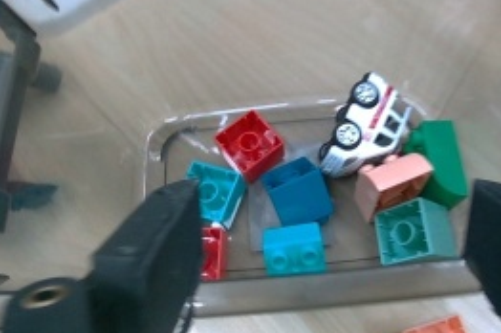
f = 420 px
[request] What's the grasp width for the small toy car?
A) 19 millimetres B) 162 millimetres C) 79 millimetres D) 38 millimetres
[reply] D
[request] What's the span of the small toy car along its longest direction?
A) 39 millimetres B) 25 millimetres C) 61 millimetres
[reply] C
